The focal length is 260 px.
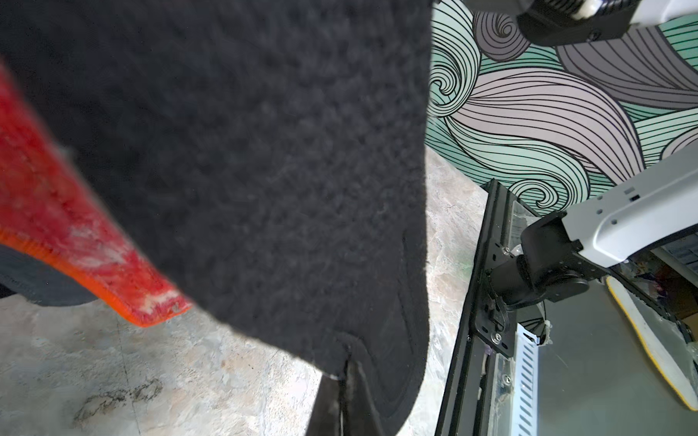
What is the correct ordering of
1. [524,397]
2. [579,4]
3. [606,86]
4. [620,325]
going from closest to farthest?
[579,4]
[524,397]
[606,86]
[620,325]

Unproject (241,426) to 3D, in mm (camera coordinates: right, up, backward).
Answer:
(-96, -175, -223)

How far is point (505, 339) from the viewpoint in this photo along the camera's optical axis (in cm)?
38.6

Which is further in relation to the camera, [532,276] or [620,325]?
[620,325]

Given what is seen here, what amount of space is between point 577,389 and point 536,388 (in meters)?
0.091

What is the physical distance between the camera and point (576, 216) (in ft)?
1.107

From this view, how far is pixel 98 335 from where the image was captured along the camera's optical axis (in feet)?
0.712

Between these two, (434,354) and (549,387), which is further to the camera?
(549,387)

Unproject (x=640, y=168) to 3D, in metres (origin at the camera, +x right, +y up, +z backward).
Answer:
(0.565, 0.089, -0.525)

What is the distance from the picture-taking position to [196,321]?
25.1 centimetres

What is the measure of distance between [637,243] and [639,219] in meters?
0.026

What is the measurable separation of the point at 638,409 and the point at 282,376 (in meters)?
0.585

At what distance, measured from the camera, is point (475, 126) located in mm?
620

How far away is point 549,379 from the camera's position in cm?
38.8

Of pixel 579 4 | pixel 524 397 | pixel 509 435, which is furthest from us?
pixel 524 397

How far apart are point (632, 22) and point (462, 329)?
0.337 metres

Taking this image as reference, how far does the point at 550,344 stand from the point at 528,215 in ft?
0.934

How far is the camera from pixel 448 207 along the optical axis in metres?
0.520

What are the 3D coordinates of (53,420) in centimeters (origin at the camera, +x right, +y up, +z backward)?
(-22.2, -14.2, -18.2)

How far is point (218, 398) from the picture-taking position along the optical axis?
0.744 feet

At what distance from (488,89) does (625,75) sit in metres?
0.208

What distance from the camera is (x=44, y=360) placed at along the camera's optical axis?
196mm

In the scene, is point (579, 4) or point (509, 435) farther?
point (509, 435)
